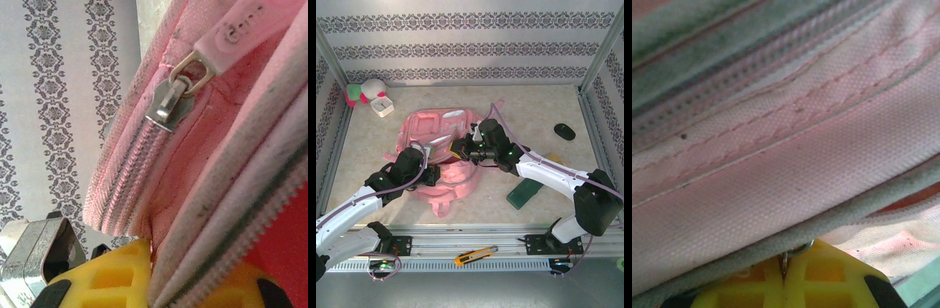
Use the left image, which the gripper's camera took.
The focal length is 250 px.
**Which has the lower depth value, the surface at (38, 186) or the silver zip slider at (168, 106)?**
The silver zip slider at (168, 106) is closer to the camera.

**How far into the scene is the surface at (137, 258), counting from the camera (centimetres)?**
That's 7.4 centimetres.

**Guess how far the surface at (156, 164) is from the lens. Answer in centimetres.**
The surface at (156, 164) sits about 7.7 centimetres away.

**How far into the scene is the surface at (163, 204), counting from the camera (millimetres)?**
Somewhere near 83 millimetres.

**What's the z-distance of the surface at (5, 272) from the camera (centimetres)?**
The surface at (5, 272) sits about 12.6 centimetres away.

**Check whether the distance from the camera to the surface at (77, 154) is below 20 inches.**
nope

